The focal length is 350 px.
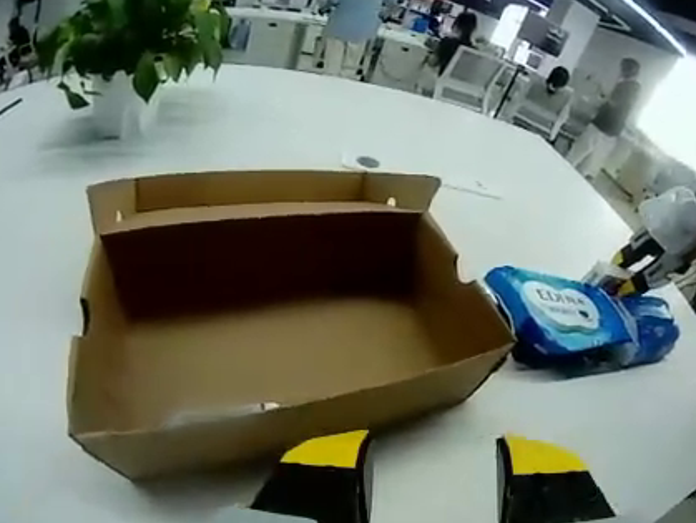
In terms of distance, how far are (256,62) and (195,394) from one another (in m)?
3.202

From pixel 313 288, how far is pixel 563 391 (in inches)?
10.89

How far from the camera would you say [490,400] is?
0.278m

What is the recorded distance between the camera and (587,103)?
2.511 metres

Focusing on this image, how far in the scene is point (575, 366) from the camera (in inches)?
12.57

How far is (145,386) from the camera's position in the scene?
0.233m

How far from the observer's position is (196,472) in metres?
0.198

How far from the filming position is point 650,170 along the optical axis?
287.8cm

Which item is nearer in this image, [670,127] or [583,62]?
[670,127]

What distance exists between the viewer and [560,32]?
96.83 inches

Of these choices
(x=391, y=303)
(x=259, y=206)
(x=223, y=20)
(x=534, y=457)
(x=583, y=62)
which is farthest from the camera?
(x=583, y=62)

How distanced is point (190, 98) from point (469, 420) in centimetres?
79.9

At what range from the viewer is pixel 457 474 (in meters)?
0.224

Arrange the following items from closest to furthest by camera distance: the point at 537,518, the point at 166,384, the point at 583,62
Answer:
the point at 537,518
the point at 166,384
the point at 583,62

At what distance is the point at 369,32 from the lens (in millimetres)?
2323

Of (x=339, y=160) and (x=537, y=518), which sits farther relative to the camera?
(x=339, y=160)

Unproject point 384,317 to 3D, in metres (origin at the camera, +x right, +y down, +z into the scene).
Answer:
(0.034, 0.054, 0.329)

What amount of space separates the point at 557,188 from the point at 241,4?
5388 mm

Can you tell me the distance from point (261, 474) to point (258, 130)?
55.0 centimetres

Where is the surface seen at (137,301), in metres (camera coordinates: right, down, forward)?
(-0.193, 0.032, 0.273)

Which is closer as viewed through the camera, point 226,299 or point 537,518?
point 537,518

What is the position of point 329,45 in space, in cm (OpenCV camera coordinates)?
(-24.5, -170.0, 241.9)

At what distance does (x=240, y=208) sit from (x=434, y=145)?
1.562 feet
